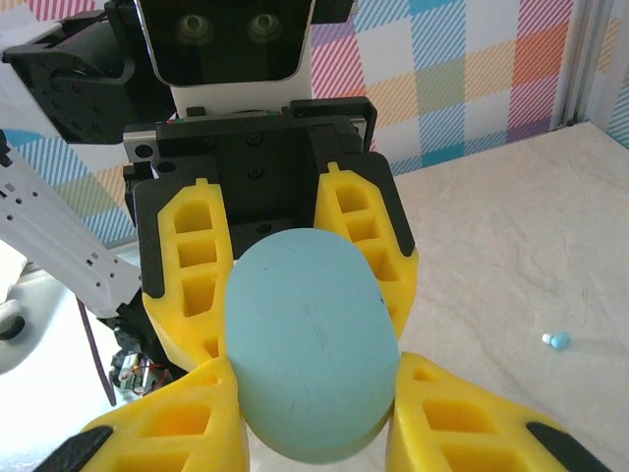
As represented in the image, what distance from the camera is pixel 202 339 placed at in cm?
10.2

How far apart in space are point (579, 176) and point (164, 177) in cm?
68.8

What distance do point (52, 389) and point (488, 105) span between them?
891 mm

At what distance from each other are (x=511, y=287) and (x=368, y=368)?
0.497 meters

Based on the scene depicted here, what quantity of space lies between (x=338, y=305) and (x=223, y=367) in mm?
30

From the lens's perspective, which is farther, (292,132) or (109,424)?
(292,132)

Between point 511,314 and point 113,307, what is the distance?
485mm

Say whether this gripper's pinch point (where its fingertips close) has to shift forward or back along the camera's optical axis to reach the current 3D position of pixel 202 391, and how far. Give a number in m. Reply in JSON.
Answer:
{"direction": "back", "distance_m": 0.018}

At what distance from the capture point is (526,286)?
504mm

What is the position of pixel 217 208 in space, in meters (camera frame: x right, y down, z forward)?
(-0.028, -0.009, 0.117)

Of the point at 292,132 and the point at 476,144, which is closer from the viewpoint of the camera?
the point at 292,132

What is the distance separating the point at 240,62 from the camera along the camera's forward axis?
0.109 meters

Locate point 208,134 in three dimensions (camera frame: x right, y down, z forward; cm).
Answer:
(-3.4, -3.5, 13.0)

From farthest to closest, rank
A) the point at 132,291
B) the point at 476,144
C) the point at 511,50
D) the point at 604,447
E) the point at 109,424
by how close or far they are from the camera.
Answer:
the point at 476,144 > the point at 511,50 > the point at 132,291 > the point at 604,447 > the point at 109,424

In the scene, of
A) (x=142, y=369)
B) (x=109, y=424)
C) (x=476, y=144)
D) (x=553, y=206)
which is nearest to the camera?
(x=109, y=424)

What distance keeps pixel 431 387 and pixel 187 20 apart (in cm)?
10.0

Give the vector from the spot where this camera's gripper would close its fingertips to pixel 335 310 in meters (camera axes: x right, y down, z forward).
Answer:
(0.005, -0.017, 0.001)

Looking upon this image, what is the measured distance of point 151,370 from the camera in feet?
1.765

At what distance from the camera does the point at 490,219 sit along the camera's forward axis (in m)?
0.598

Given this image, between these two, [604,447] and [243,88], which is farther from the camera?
[604,447]

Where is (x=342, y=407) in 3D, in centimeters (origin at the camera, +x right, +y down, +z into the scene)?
(0.7, 3.5, 8.0)

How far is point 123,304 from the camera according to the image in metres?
0.455

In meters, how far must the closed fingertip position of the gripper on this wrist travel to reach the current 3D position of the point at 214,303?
0.035

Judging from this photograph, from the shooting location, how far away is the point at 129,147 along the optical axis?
136 mm

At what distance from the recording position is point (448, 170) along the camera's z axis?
2.308 ft

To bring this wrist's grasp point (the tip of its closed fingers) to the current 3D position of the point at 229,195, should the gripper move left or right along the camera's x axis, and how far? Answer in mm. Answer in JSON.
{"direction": "left", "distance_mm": 33}

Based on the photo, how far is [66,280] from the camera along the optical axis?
0.425 m
